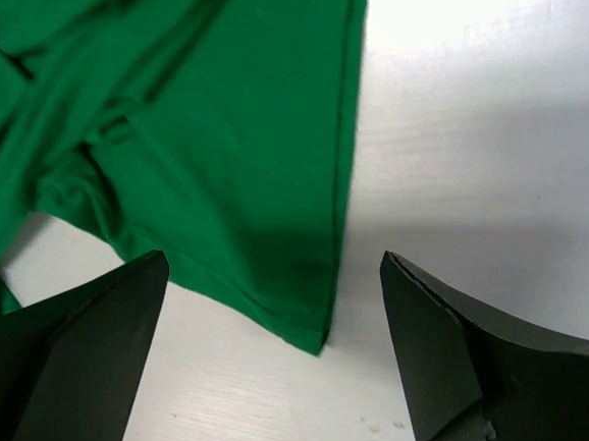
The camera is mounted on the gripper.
Query: Do I correct left or right to get aligned with the green cloth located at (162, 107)?
Result: Left, as far as I can tell.
Query: What advance is still needed to bring the fingertips level with the green cloth (centimetres)? Roughly is fine.
Result: Around 9 cm forward.
